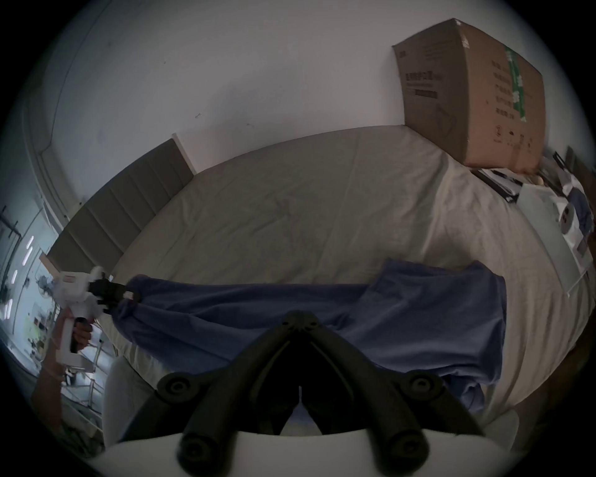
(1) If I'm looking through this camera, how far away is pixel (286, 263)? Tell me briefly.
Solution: Maybe 29.2 cm.
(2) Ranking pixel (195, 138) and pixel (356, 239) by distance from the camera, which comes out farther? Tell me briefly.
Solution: I think pixel (195, 138).
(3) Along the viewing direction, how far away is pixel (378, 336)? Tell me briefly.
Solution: It's 16.1 cm away.
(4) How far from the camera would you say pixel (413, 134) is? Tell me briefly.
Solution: About 61.3 cm from the camera.
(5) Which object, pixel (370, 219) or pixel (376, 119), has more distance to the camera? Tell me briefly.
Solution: Pixel (376, 119) is farther.
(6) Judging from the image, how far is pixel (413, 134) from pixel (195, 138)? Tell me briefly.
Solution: Straight line: 134.0 cm.
